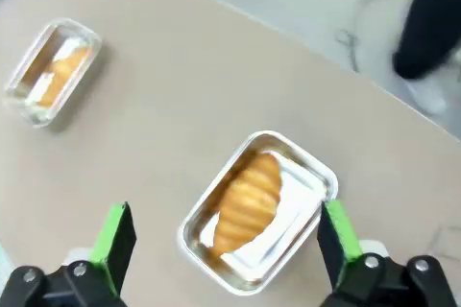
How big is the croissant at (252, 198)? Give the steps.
True span ≈ 13.5 cm
Opposite edges: (226, 251), (273, 157)
Span in the image = √((273 − 226)² + (251 − 157)²) = 105 px
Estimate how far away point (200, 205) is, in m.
0.409
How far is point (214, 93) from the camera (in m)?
0.512
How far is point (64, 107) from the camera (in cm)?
58.2
